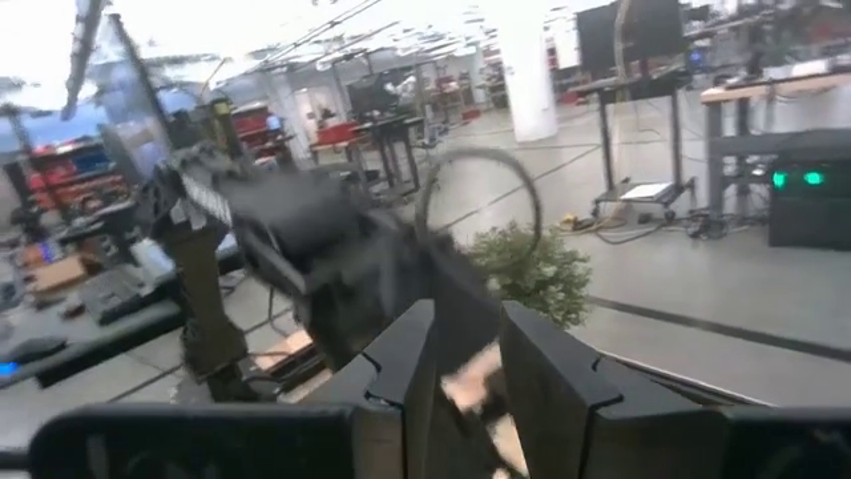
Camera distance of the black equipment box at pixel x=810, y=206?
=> 220.6 cm
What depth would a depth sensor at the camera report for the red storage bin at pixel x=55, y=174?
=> 368.5 cm
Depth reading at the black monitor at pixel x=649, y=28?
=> 278.1 cm
